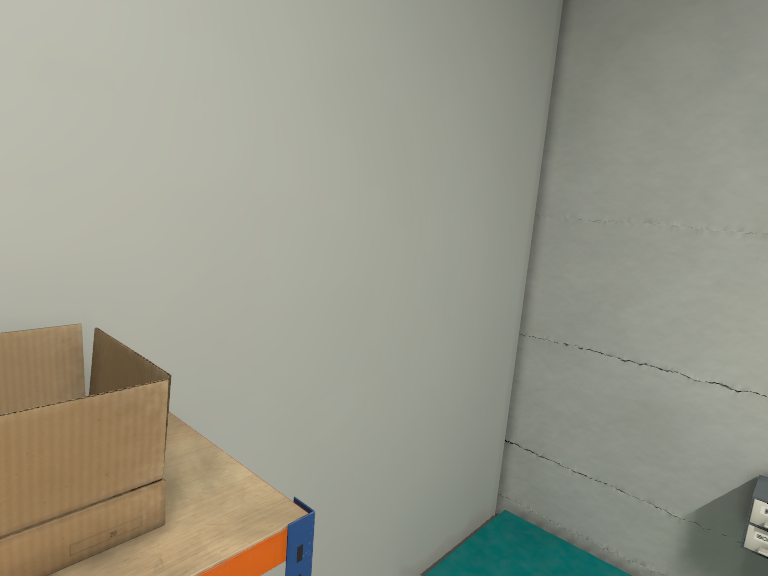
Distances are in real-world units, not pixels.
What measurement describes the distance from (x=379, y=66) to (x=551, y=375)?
1.173 m

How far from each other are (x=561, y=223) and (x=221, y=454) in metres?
1.346

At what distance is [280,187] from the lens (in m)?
0.941

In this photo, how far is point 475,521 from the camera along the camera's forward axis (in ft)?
5.959

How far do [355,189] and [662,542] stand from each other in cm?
141.6

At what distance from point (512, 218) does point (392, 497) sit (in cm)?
91.8

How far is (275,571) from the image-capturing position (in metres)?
1.112

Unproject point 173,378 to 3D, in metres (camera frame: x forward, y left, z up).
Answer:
(0.851, 0.355, -0.152)

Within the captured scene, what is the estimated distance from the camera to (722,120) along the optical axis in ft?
4.440

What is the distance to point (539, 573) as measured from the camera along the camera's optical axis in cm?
155.1

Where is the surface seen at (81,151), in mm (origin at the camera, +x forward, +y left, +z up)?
(691, 414, 187)

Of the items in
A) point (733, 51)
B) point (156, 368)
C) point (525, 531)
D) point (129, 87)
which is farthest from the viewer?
point (525, 531)

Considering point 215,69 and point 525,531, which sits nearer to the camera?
point 215,69

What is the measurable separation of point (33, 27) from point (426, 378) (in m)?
1.124

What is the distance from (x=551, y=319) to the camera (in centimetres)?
171.9

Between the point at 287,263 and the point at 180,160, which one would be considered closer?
the point at 180,160

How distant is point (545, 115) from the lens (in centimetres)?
165.8

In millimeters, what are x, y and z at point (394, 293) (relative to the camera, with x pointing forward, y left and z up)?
(1245, -26, -14)

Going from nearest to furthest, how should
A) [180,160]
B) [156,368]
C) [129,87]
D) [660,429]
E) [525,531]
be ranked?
[156,368] < [129,87] < [180,160] < [660,429] < [525,531]

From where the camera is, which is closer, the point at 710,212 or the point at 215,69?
the point at 215,69

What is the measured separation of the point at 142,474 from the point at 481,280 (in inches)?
46.85

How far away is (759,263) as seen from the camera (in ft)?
4.345

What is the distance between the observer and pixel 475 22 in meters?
1.291
